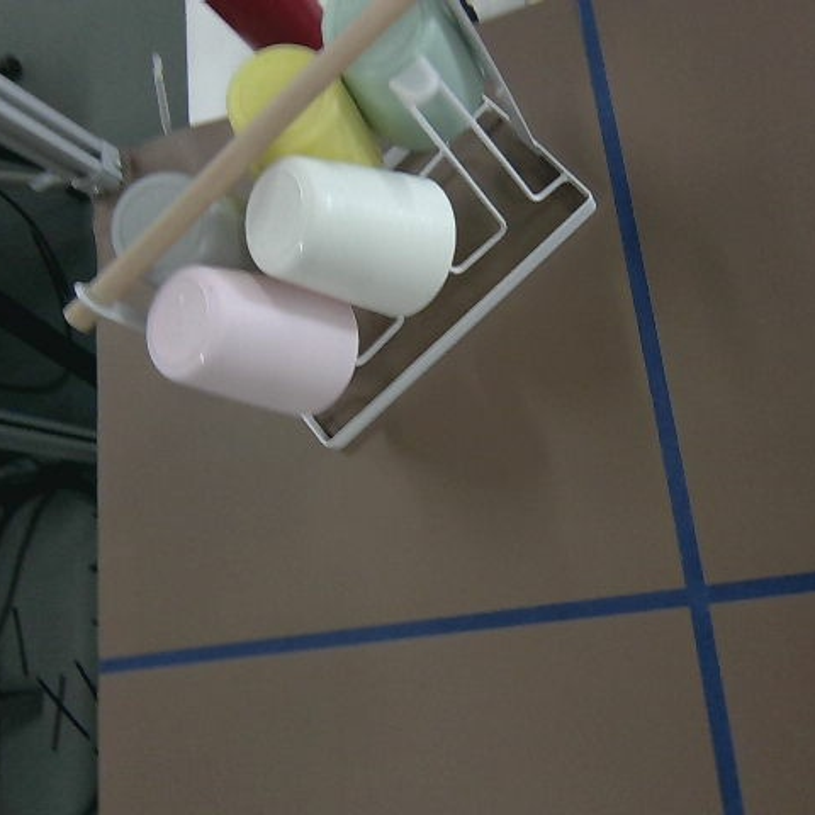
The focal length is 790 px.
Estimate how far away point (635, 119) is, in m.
0.477
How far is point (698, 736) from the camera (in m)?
0.404
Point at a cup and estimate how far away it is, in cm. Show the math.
Pixel: (362, 236)
Opposite edges: (248, 207), (453, 258)
Size in pixels = √((453 - 248)² + (258 - 207)²) = 211 px
Actual size ≈ 10.1 cm
Depth = focal length × actual size / size in pixels = 790 × 10.1 / 211 = 37.8 cm
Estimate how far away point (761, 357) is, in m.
0.427
